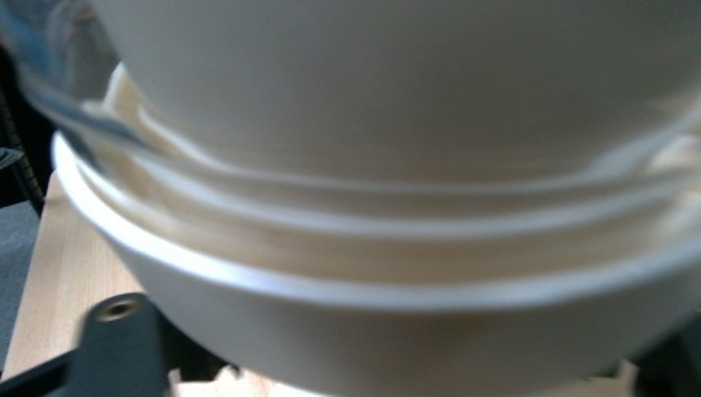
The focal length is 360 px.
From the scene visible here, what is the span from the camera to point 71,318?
9.46 inches

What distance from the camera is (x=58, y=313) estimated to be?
0.24m

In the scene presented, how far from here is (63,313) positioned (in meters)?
0.24

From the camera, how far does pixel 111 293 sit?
0.25 meters

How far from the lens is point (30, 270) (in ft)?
0.90

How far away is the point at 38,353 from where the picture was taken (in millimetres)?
221

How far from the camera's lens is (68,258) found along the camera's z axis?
11.11 inches
